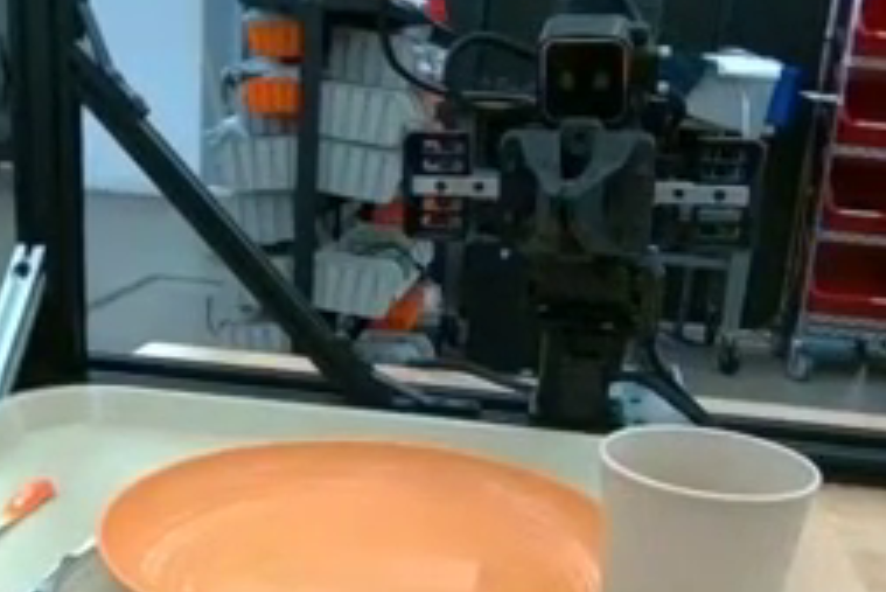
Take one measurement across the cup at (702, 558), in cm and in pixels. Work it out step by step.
Actual size ~ 6.3 cm
Opposite edges: (608, 533), (784, 581)
Size in pixels = sqrt((784 - 608)**2 + (581 - 533)**2) = 182 px
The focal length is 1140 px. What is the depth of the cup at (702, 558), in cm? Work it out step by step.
Distance = focal length * actual size / size in pixels = 1140 * 6.3 / 182 = 39.5 cm
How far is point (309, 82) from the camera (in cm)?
218.6
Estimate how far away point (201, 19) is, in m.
4.412
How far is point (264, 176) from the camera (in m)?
2.287
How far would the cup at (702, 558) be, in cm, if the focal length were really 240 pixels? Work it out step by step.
Distance = focal length * actual size / size in pixels = 240 * 6.3 / 182 = 8.3 cm
